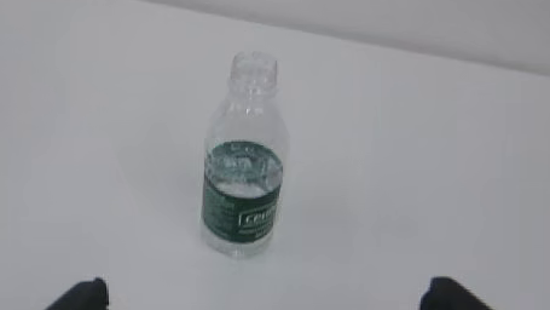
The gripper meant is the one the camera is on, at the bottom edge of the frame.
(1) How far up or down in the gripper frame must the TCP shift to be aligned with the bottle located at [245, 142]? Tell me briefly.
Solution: Shift 71 millimetres down.
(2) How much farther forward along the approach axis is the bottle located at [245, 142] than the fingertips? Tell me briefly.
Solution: 268 millimetres ahead.
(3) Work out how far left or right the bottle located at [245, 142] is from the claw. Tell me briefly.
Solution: It comes to 5 millimetres to the left.
